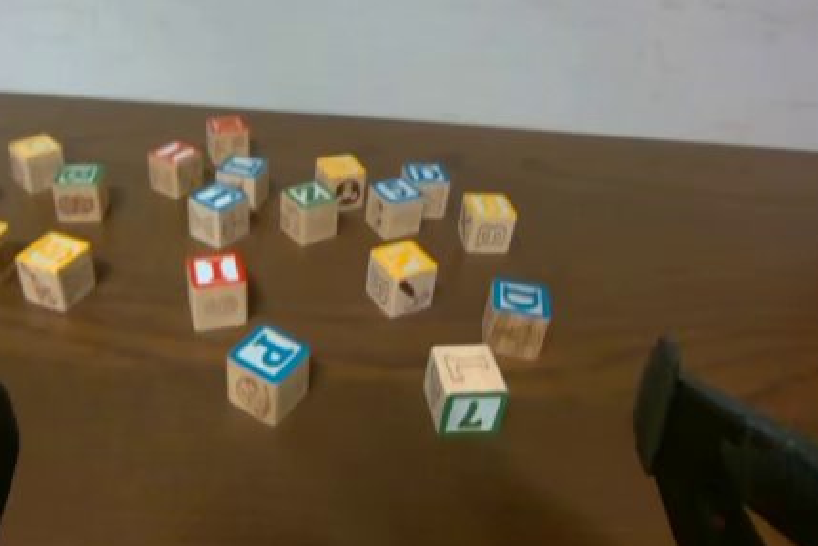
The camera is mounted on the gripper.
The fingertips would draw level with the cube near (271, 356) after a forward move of 6.5 inches.
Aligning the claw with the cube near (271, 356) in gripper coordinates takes 1.0 inches left and 4.5 inches down.
